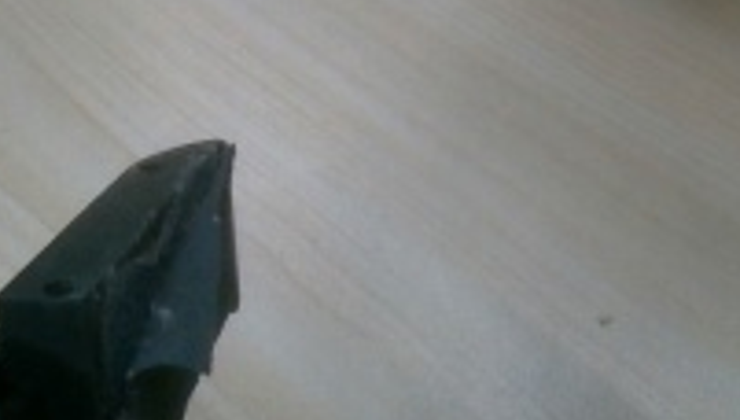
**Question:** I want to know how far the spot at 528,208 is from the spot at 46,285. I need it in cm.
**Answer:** The spot at 528,208 and the spot at 46,285 are 10.1 cm apart.

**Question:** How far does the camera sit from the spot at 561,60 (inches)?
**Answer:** The camera is separated from the spot at 561,60 by 6.6 in.

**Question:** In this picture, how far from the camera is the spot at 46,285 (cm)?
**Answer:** The spot at 46,285 is at a depth of 6.6 cm.

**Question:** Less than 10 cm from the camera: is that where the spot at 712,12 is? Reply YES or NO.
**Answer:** NO

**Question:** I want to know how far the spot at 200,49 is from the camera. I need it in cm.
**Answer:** The spot at 200,49 is at a depth of 17.0 cm.

